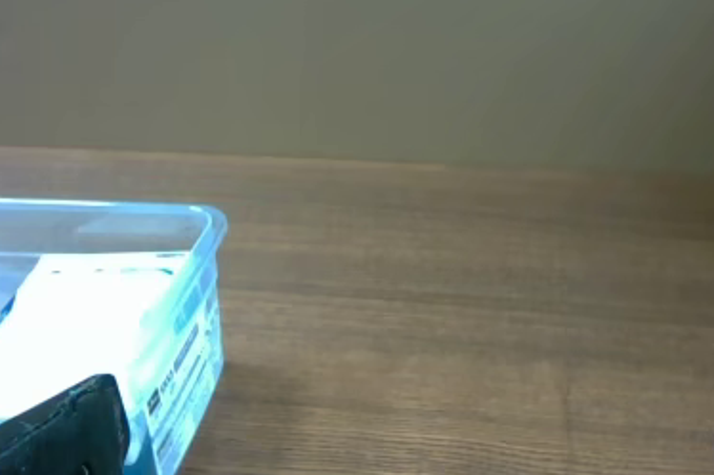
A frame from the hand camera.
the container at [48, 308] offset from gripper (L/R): Left: 18.2 cm.
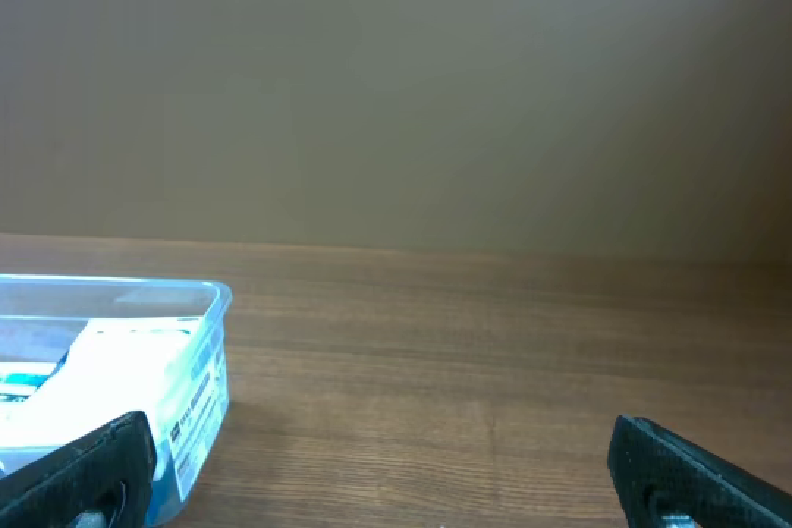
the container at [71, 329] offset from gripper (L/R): Left: 22.8 cm.
